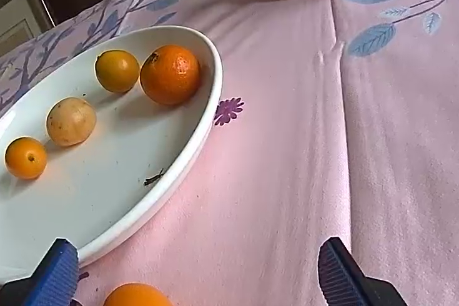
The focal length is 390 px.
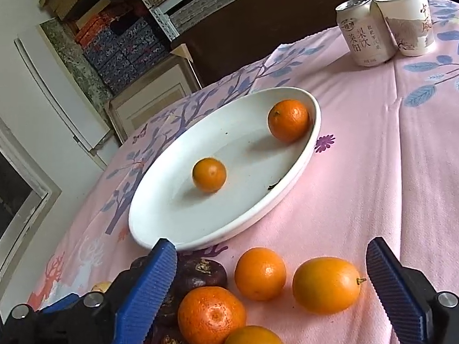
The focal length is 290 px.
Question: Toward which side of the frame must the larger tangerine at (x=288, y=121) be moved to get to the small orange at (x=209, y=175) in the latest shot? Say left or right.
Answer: left

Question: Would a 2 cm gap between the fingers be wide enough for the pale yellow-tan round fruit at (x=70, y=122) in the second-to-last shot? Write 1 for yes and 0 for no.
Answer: 0

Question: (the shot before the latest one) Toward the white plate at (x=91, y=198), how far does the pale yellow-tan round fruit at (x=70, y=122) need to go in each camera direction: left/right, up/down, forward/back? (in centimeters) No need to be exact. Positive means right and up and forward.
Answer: [3, -5, -4]

